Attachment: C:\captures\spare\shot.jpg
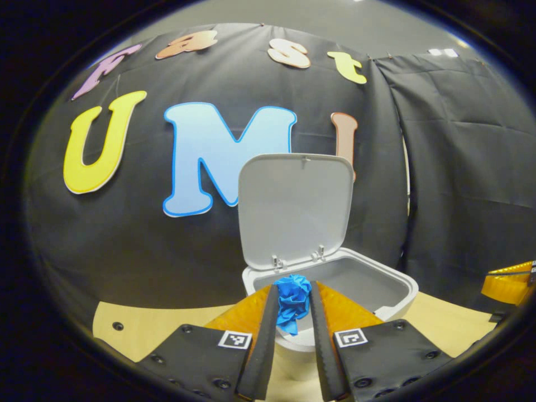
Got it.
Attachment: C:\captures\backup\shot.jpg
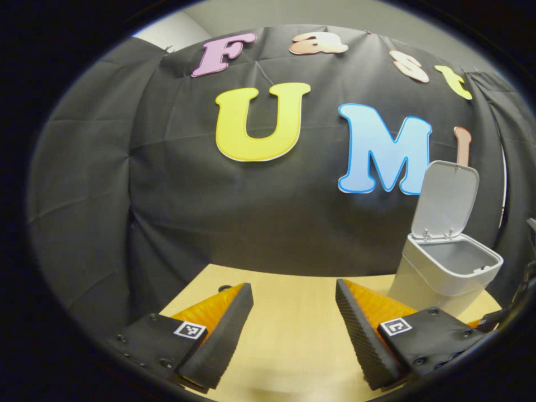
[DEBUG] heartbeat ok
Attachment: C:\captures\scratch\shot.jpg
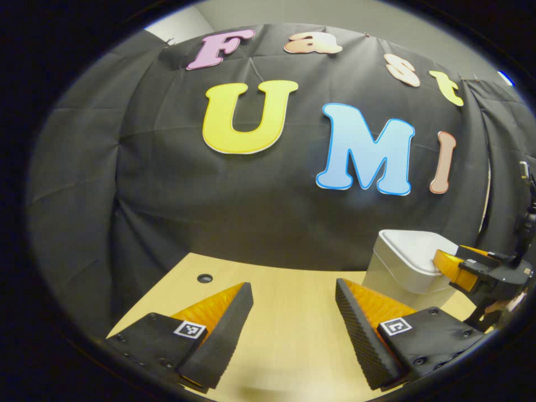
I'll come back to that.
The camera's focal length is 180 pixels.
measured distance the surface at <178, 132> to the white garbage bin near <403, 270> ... 83.6 cm
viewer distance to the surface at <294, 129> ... 54.4 cm
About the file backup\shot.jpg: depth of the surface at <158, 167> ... 66.5 cm
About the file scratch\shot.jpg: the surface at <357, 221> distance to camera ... 56.2 cm
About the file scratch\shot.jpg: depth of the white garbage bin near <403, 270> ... 22.5 cm
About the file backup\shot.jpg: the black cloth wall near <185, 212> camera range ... 65.8 cm
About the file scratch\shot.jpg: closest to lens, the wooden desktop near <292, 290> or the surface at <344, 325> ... The surface at <344, 325>
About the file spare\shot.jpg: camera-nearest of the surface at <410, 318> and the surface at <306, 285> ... The surface at <306, 285>
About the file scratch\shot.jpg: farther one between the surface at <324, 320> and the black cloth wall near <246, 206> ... The black cloth wall near <246, 206>
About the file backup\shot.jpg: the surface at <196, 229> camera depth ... 66.1 cm
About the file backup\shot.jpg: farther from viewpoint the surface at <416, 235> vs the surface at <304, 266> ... The surface at <304, 266>
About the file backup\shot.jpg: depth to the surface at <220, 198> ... 61.5 cm
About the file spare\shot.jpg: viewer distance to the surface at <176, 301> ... 42.7 cm
